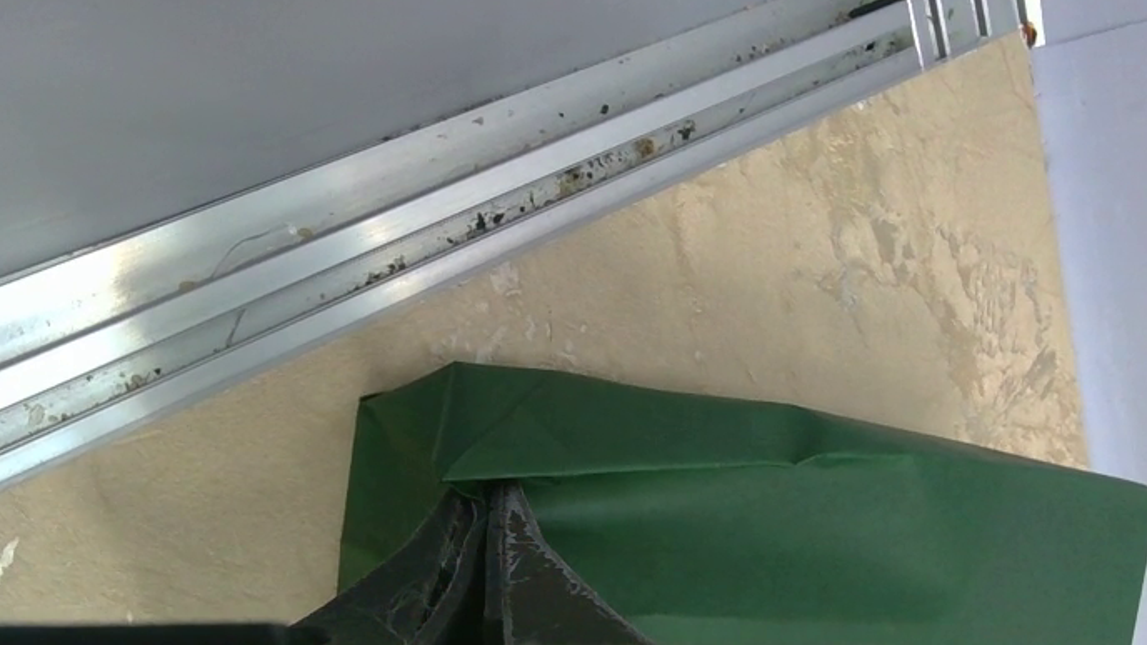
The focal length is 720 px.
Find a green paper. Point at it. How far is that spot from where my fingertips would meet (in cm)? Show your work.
Where the fingertips would meet: at (488, 495), depth ≈ 14.8 cm
Green paper: at (776, 525), depth ≈ 18.7 cm
Ahead = object depth − fingertip depth = 18.7 − 14.8 = 3.9 cm
Right of the fingertips ≈ 7.3 cm
Down from the fingertips ≈ 1.4 cm
Straight-line distance = √(ahead² + right² + down²) = √(3.9² + 7.3² + 1.4²) = 8.4 cm
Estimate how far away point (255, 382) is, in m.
0.19
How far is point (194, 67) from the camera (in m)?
0.21
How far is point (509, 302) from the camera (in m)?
0.21
